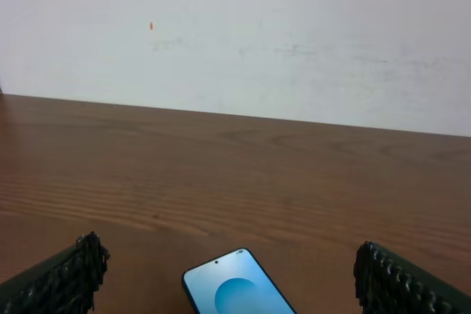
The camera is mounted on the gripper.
**Question:** Vertically, in the gripper's view, how far is the phone from the jaws' center line (metres)? Round it. Positive means down.
**Answer:** 0.15

**Question:** Estimate the distance from the camera to the phone. Report lengths in metres. Round it.
**Answer:** 0.26

